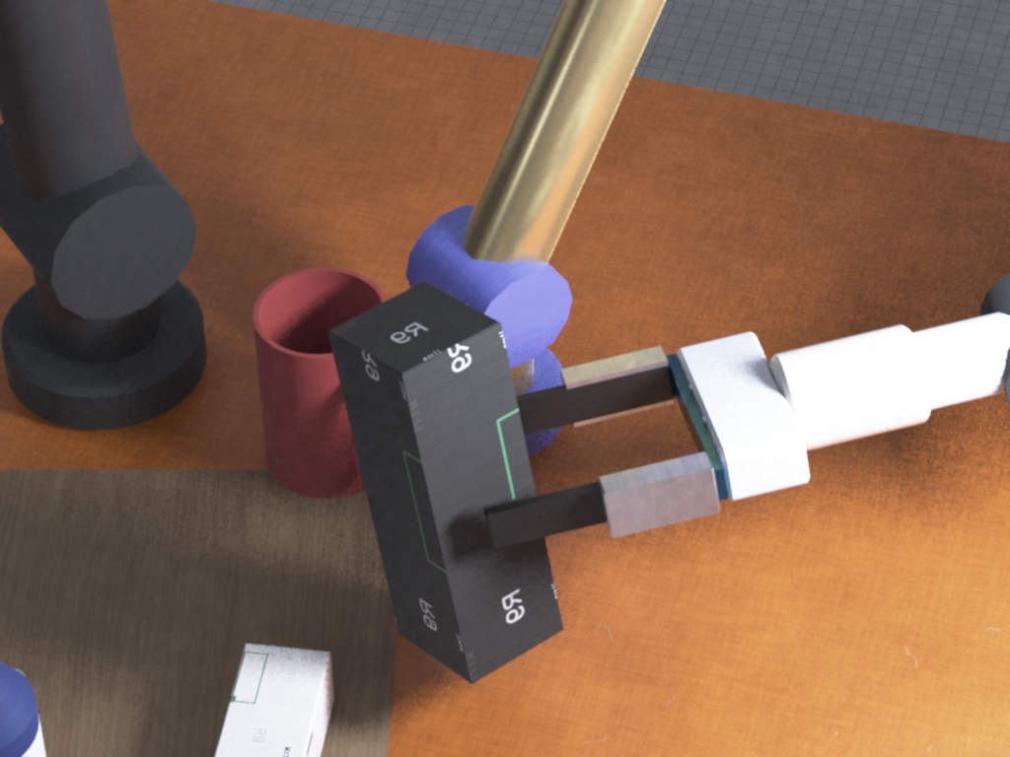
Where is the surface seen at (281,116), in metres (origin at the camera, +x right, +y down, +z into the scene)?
(-0.150, -0.176, 2.141)

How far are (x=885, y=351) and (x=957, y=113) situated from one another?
1565mm

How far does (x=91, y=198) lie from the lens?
181.2 centimetres

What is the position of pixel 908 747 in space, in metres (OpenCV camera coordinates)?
(0.220, 0.201, 1.733)

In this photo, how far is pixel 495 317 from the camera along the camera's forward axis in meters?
1.814

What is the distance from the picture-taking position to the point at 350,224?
6.755 feet

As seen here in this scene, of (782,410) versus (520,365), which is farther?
(520,365)

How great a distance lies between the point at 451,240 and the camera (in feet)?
6.026

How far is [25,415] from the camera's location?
1933mm

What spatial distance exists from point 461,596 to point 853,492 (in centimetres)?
30.8

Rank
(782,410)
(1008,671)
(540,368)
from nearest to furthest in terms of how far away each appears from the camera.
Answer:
1. (782,410)
2. (1008,671)
3. (540,368)

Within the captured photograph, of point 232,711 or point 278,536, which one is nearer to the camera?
point 232,711

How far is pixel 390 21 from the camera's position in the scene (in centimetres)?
332.8

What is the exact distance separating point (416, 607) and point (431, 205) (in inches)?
16.81

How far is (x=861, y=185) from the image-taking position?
2.080m

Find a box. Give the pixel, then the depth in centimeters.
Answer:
[445,476], 163.9 centimeters

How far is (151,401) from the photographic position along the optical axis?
1.914 metres

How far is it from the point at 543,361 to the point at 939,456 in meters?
0.242
